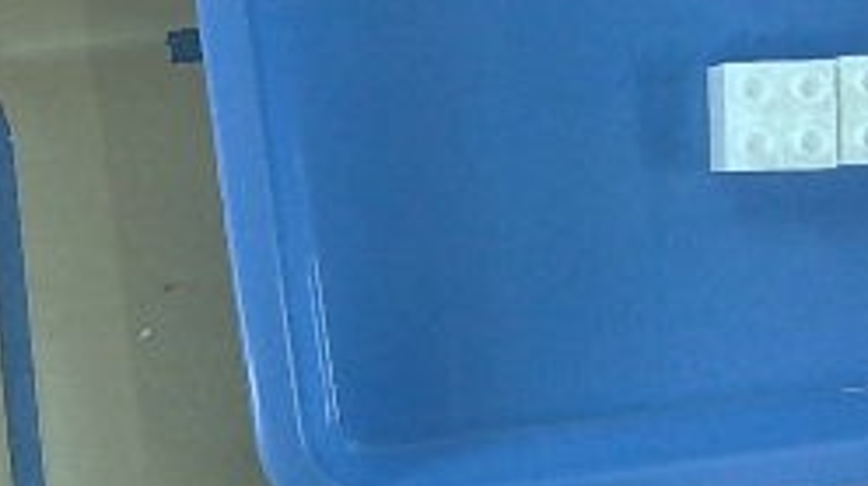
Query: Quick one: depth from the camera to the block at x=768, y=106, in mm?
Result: 475 millimetres
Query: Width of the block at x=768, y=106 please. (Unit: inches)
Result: 1.4 inches
